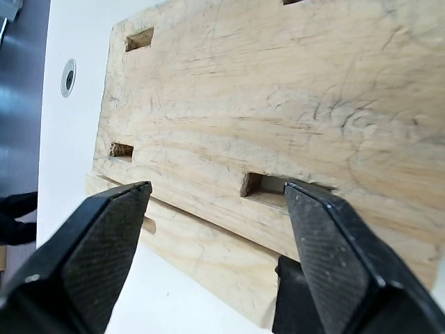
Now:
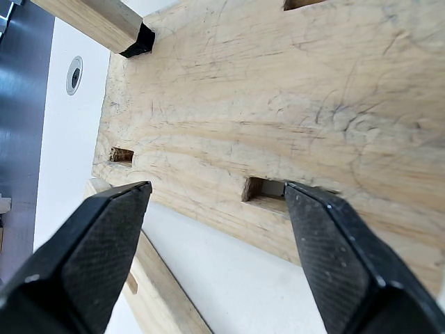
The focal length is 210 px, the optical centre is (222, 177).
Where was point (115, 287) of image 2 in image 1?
on the gripper
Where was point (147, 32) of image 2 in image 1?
moved
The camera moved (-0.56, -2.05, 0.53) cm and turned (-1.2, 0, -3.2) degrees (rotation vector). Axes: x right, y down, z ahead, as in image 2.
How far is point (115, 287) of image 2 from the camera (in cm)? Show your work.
Same point in image 1: it moves with the camera, so can't triangulate
Depth ≈ 7.0 cm
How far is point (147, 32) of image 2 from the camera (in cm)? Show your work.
Same point in image 1: it moved, so can't triangulate
Depth ≈ 16.7 cm
